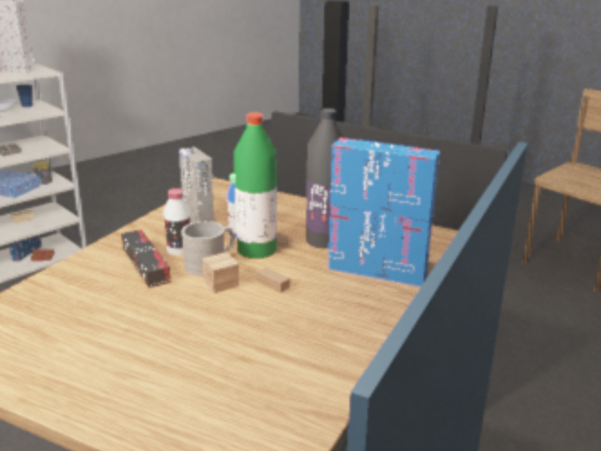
Question: distance from camera to the box @ (382,211)?
A: 1.96 m B: 1.26 m
Answer: B

Question: How far apart are the bottle @ (256,192) and the box @ (382,211) in real space, point to point?
A: 0.56 m B: 0.27 m
Answer: B

Question: What's the depth of the mug @ (203,247) in this frame?
A: 3.12 m B: 1.30 m C: 2.01 m D: 4.83 m
Answer: B

Question: depth of the spot at (440,243)
A: 0.68 m B: 1.47 m
Answer: B

